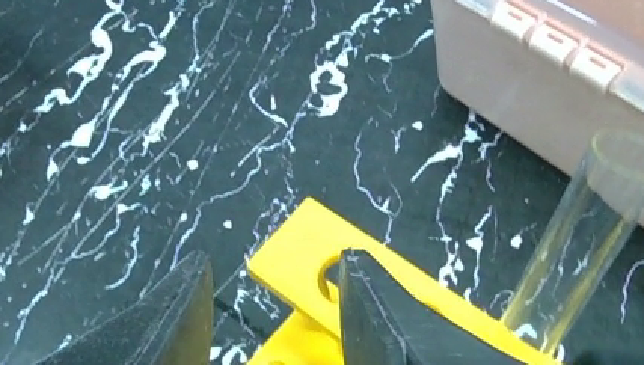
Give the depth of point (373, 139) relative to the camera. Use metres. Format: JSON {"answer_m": 0.390}
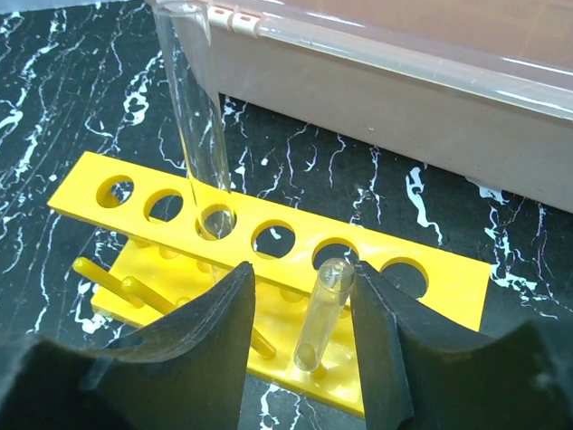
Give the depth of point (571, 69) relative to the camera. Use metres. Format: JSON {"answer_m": 0.176}
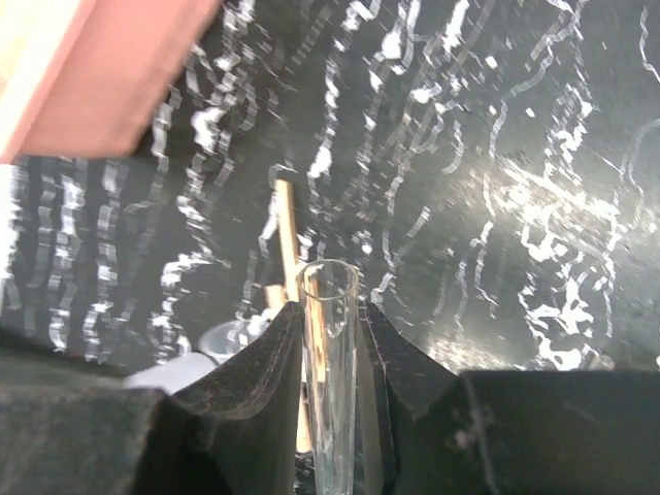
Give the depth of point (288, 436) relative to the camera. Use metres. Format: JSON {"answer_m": 0.110}
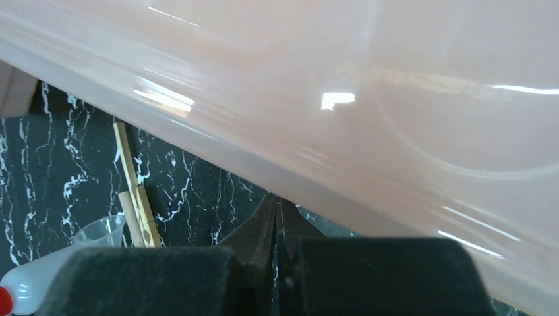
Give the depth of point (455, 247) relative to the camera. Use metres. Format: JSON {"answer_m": 0.034}
